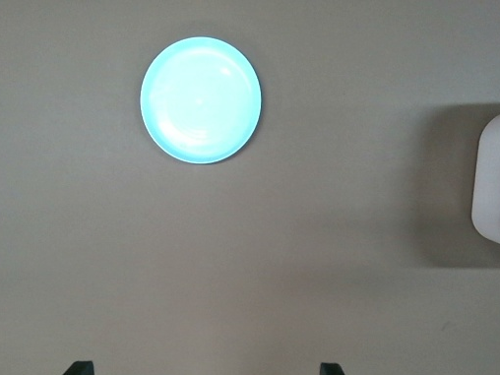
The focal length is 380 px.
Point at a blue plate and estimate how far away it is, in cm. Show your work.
Pixel: (200, 95)
Edges: (201, 37), (201, 162)
Size in pixels = 162 - 37 = 125 px
Actual size ≈ 18.5 cm
Depth = focal length × actual size / size in pixels = 380 × 18.5 / 125 = 56.2 cm
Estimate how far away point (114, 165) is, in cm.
62.2
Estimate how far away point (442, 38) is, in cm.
56.5
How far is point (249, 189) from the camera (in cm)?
61.9
